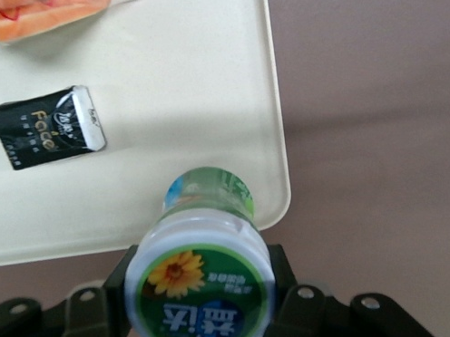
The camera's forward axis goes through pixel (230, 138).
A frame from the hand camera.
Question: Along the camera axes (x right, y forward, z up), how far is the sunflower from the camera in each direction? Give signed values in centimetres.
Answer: (-1.7, 11.7, -4.6)

